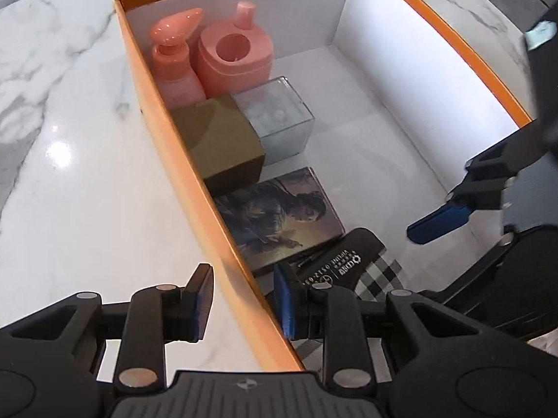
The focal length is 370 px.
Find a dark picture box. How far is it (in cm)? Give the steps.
Position in the image: (283, 215)
Edges: (264, 180), (295, 255)
Apparent span = √((295 − 264)² + (255 − 180)²) = 81 px
Real span ≈ 5.7 cm
Distance = focal length × real span / apparent span = 370 × 5.7 / 81 = 26.0 cm
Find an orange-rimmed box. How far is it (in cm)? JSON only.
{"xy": [186, 165], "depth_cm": 15.8}
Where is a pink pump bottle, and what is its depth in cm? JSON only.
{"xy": [174, 65], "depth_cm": 22.9}
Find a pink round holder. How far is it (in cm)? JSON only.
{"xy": [236, 62], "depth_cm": 24.4}
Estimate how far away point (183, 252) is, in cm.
25.6
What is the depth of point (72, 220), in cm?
26.0
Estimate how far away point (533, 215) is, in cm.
12.7
